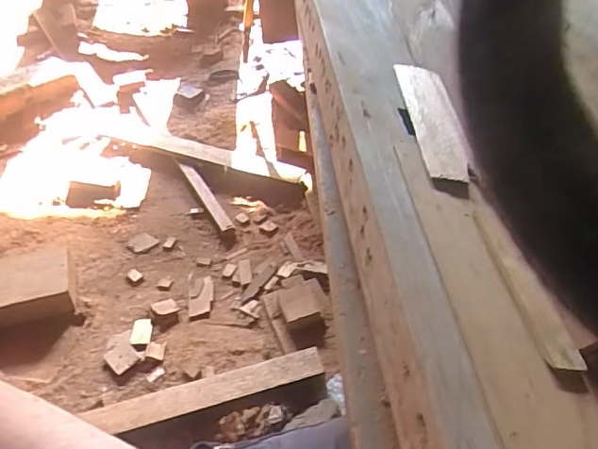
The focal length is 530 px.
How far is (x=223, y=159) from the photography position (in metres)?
1.081

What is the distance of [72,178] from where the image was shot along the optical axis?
1.138 metres

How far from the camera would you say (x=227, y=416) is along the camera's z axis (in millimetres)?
661

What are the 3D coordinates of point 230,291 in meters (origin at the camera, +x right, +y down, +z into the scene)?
(-0.111, 0.109, 0.862)

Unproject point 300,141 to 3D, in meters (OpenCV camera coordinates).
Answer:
(0.003, -0.165, 1.067)

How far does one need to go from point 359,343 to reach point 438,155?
0.214 m

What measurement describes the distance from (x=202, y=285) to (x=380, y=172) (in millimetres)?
473

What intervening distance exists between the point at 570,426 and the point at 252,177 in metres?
0.775

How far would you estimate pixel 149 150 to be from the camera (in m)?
1.143

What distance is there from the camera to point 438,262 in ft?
1.416

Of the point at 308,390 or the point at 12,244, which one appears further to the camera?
the point at 12,244

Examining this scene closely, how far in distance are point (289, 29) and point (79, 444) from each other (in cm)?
106.7

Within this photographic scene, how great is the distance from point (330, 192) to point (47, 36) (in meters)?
1.402

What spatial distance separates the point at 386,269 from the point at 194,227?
616mm

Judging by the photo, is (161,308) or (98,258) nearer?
(161,308)

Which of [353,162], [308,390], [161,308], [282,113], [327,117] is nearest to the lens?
[353,162]

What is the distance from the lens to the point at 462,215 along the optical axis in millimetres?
484

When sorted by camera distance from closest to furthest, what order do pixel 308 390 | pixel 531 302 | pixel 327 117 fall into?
1. pixel 531 302
2. pixel 327 117
3. pixel 308 390

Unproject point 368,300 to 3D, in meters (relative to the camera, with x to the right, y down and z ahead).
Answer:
(0.057, 0.062, 0.437)

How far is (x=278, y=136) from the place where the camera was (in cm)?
113.1

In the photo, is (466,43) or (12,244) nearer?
(466,43)

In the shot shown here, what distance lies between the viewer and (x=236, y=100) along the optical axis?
1.270 meters

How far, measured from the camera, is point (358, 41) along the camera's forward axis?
701mm
